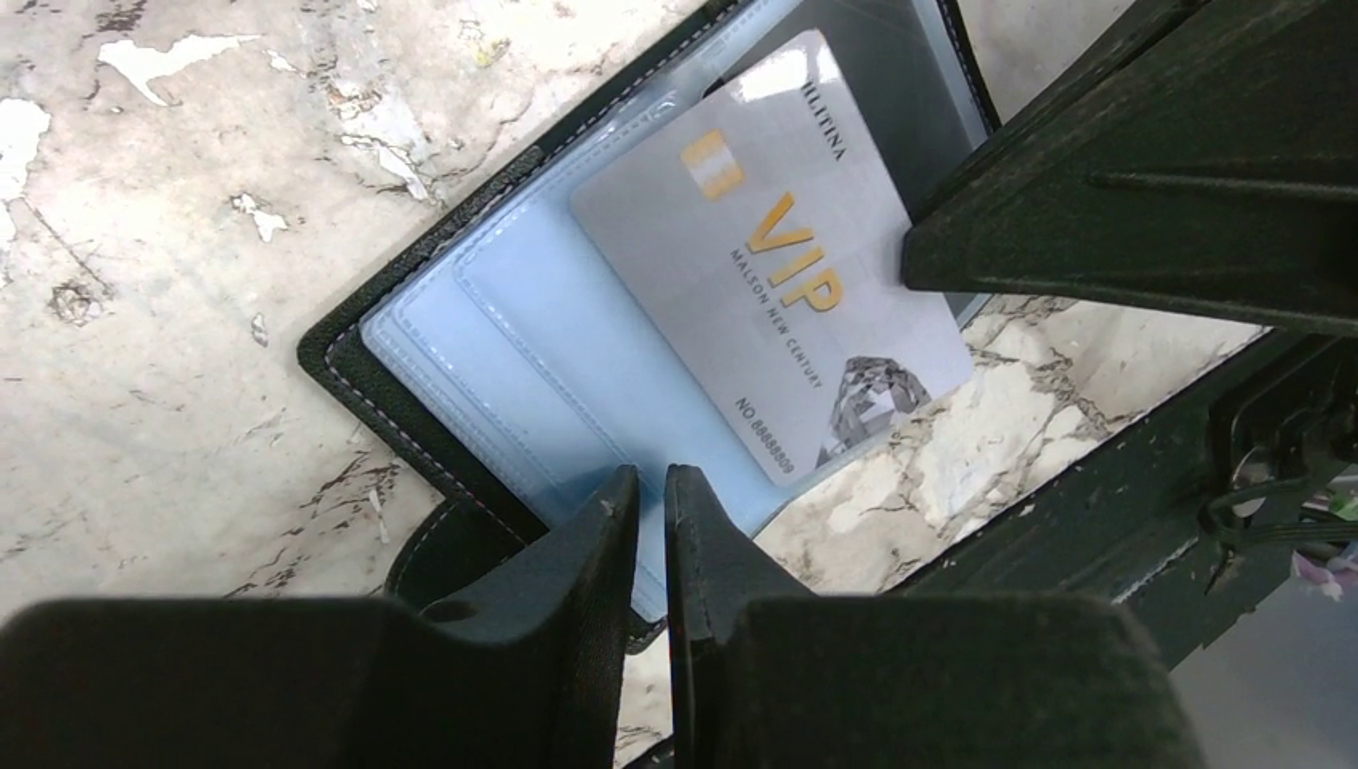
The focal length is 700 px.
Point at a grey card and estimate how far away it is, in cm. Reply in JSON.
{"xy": [742, 217], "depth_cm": 13.6}
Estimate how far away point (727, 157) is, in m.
0.131
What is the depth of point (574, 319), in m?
0.138
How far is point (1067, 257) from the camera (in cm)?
12.8
